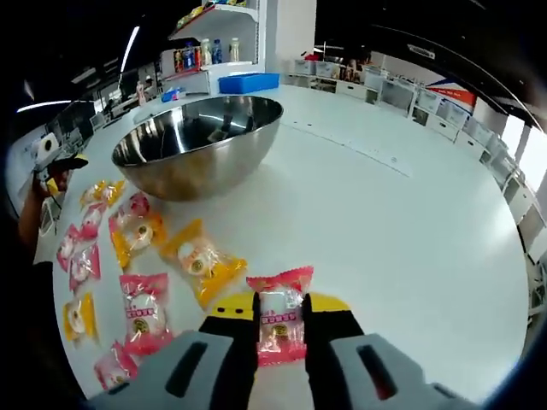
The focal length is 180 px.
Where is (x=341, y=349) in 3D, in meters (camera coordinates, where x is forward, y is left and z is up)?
(0.047, -0.022, -0.052)

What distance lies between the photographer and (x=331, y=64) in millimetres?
1732

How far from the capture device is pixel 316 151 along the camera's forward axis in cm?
28.5

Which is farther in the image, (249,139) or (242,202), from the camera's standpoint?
(242,202)

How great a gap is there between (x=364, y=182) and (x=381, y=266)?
0.420 feet

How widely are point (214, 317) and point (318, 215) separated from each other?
0.466 ft

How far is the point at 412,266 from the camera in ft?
0.448

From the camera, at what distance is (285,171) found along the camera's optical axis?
24.1cm

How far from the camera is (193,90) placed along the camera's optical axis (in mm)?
799

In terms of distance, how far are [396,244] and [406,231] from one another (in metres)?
0.029

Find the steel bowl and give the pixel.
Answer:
[198, 143]

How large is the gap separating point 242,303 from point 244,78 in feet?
2.792

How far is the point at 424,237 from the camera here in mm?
162

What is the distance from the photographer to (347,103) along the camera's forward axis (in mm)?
613

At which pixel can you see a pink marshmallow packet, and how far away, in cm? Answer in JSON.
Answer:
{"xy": [280, 318], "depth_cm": 9.1}

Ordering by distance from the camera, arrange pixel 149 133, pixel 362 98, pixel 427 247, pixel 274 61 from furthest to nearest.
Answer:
pixel 274 61, pixel 362 98, pixel 149 133, pixel 427 247

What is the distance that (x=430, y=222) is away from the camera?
0.177 metres

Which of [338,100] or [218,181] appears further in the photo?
[338,100]

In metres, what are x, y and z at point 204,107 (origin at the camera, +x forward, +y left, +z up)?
(0.227, 0.116, 0.150)
